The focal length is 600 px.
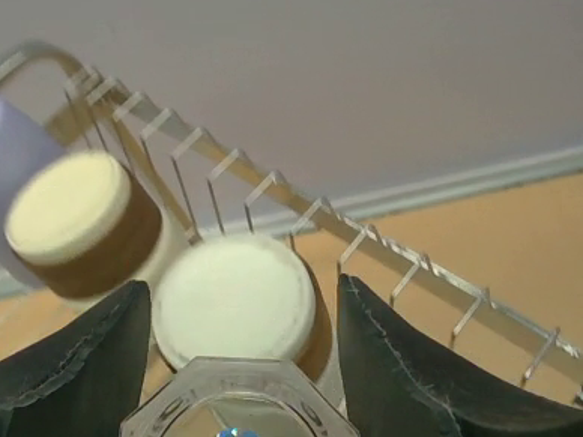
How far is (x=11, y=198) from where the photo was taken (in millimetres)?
297

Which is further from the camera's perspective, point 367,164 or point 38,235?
point 367,164

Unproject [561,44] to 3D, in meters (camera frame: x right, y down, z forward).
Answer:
(0.263, -0.170, 0.587)

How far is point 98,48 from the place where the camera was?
533 mm

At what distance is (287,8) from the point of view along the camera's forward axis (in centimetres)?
52.1

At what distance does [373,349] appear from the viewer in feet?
0.32

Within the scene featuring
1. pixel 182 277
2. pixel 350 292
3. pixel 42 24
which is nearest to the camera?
pixel 350 292

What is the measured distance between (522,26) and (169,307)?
0.48m

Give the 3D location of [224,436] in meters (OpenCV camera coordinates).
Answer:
(-0.015, 0.049, 0.133)

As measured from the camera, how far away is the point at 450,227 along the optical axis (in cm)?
71.2

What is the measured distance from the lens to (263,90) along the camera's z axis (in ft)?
1.96

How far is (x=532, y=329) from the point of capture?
255 mm

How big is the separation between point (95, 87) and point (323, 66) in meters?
0.24

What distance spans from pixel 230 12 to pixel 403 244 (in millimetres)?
342

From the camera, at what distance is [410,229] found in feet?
2.37

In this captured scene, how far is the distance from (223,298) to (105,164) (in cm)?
9.9

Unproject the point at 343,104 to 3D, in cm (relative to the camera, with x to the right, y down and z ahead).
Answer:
(5.4, -11.9, 62.2)

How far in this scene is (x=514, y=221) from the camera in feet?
2.29

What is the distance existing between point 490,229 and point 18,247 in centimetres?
56.1

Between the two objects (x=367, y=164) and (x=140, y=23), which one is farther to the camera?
(x=367, y=164)

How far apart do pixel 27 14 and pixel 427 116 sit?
1.341ft

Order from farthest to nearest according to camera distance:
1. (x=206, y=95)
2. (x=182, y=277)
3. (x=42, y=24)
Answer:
(x=206, y=95), (x=42, y=24), (x=182, y=277)
